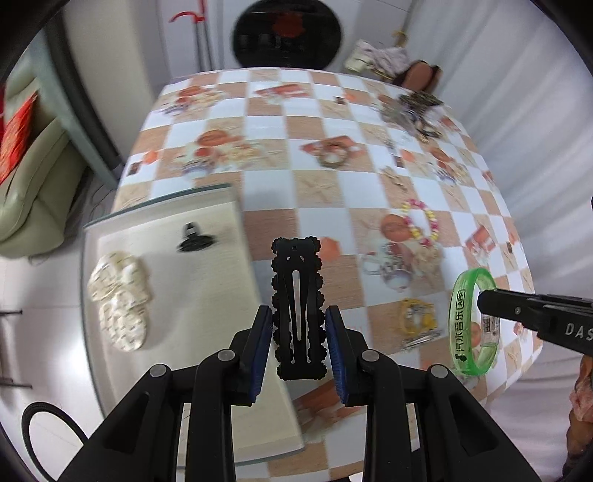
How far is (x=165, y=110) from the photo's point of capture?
0.319m

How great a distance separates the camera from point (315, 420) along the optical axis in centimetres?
19.9

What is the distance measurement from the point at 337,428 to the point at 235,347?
0.201 meters

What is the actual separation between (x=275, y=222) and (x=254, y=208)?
3.3 cm

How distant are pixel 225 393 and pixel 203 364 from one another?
15 millimetres

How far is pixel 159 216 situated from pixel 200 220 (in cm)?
5.7

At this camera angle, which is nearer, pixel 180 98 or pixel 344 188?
pixel 344 188

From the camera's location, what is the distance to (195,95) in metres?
0.339

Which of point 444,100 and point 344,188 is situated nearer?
point 344,188

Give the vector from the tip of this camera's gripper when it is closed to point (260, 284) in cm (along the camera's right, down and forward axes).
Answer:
(-4.2, -0.2, 11.3)

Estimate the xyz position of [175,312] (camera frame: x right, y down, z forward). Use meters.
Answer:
(-0.131, 0.062, 0.212)

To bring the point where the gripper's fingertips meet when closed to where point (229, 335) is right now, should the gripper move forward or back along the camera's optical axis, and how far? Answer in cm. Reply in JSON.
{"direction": "forward", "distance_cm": 8.5}

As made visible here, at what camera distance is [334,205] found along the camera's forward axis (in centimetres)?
29.2

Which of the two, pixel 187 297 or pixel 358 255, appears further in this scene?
pixel 358 255

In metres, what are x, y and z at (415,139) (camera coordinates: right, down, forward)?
(0.237, -0.233, 0.381)

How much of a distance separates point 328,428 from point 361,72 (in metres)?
1.106

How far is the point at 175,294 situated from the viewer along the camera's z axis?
8.61 inches

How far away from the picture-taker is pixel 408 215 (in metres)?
0.305

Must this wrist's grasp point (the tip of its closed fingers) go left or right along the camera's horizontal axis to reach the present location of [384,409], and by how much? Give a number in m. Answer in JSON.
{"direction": "right", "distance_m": 0.025}

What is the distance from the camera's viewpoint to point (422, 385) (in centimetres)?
6.4

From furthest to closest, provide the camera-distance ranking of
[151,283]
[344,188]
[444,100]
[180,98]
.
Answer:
[444,100] > [180,98] > [344,188] > [151,283]

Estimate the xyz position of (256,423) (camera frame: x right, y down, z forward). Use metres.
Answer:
(-0.044, 0.177, 0.186)

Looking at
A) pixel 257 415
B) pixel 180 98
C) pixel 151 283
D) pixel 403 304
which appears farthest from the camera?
pixel 180 98

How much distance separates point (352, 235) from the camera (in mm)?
280

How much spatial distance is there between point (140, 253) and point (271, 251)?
0.163 meters

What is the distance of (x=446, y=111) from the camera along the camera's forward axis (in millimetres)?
465

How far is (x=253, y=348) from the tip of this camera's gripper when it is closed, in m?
0.049
